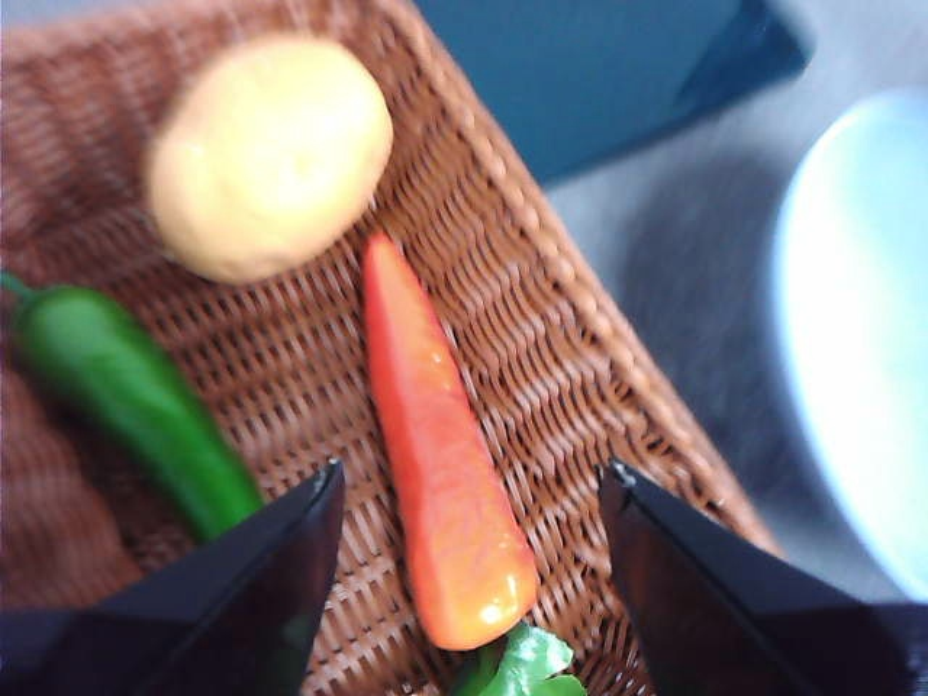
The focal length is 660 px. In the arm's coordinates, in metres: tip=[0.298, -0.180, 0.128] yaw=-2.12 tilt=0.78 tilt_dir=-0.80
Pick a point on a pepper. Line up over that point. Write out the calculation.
Pepper: pixel (84, 348)
Where the gripper would land: (404, 541)
Gap right in the picture ≈ -0.101 m
Gap up in the picture ≈ 0.050 m
Picture right, in the arm's axes = (cos(yaw), sin(yaw)) = (cos(-2.12), sin(-2.12)) = (-0.522, -0.853)
Picture up, in the arm's axes = (-sin(yaw), cos(yaw)) = (0.853, -0.522)
Move = gap right * picture right + gap up * picture up = -0.101 * (-0.522, -0.853) + 0.050 * (0.853, -0.522) = (0.095, 0.060) m
Target = tip + move = (0.298, -0.180) + (0.095, 0.060) = (0.393, -0.120) m
Length of the move = sqrt(0.095^2 + 0.060^2) = 0.112 m
Lined up before moving (within 0.02 m)? 0.112 >= 0.02, so no
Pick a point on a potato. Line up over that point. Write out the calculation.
Potato: pixel (268, 155)
Where the gripper would land: (404, 541)
Gap right in the picture ≈ -0.053 m
Gap up in the picture ≈ 0.106 m
Picture right, in the arm's axes = (cos(yaw), sin(yaw)) = (cos(-2.12), sin(-2.12)) = (-0.522, -0.853)
Picture up, in the arm's axes = (-sin(yaw), cos(yaw)) = (0.853, -0.522)
Move = gap right * picture right + gap up * picture up = -0.053 * (-0.522, -0.853) + 0.106 * (0.853, -0.522) = (0.118, -0.010) m
Target = tip + move = (0.298, -0.180) + (0.118, -0.010) = (0.416, -0.190) m
Length of the move = sqrt(0.118^2 + (-0.010)^2) = 0.118 m
Lined up before moving (within 0.02 m)? 0.118 >= 0.02, so no
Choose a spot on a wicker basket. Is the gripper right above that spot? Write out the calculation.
Wicker basket: pixel (569, 392)
Where the gripper would land: (404, 541)
Gap right in the picture ≈ 0.052 m
Gap up in the picture ≈ 0.047 m
Picture right, in the arm's axes = (cos(yaw), sin(yaw)) = (cos(-2.12), sin(-2.12)) = (-0.522, -0.853)
Picture up, in the arm's axes = (-sin(yaw), cos(yaw)) = (0.853, -0.522)
Move = gap right * picture right + gap up * picture up = 0.052 * (-0.522, -0.853) + 0.047 * (0.853, -0.522) = (0.013, -0.069) m
Target = tip + move = (0.298, -0.180) + (0.013, -0.069) = (0.311, -0.249) m
Length of the move = sqrt(0.013^2 + (-0.069)^2) = 0.070 m
Lined up (within 0.02 m)? 0.070 >= 0.02, so no
